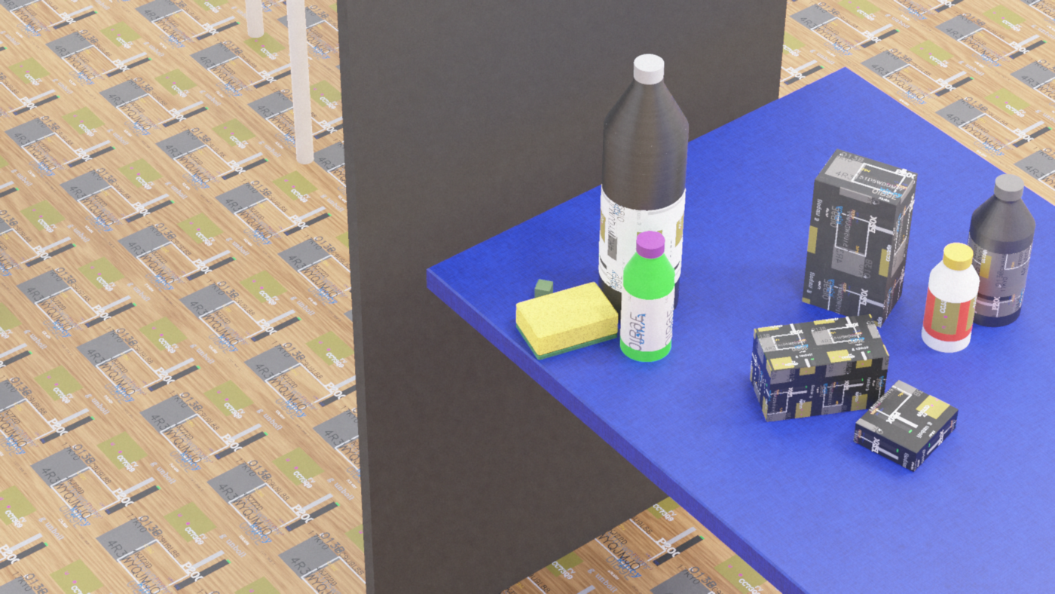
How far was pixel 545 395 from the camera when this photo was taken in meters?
3.28

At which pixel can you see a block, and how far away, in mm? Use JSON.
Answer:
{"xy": [543, 288], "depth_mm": 2754}

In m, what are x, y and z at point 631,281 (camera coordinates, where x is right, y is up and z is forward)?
(0.108, 0.016, 2.629)

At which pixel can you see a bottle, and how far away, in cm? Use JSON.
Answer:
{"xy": [642, 176], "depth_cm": 260.6}

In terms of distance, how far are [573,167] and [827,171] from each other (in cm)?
48.0

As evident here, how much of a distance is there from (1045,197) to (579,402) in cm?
169.7

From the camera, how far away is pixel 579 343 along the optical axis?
2.70 meters

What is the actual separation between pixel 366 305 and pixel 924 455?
724mm

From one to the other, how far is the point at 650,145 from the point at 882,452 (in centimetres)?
39.1

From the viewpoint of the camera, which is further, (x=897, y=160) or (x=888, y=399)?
(x=897, y=160)

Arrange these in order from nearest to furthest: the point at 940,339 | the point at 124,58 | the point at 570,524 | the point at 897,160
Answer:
the point at 940,339 < the point at 897,160 < the point at 570,524 < the point at 124,58

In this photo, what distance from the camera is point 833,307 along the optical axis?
274.9 centimetres

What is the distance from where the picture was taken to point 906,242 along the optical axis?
2715mm

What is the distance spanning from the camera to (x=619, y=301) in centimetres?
272.4

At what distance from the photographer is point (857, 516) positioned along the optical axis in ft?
8.26

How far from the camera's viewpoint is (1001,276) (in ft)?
8.82

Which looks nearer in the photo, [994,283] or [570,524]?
[994,283]

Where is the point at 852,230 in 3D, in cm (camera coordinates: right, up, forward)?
(34.2, 7.0, 267.2)

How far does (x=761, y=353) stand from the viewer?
2605 millimetres
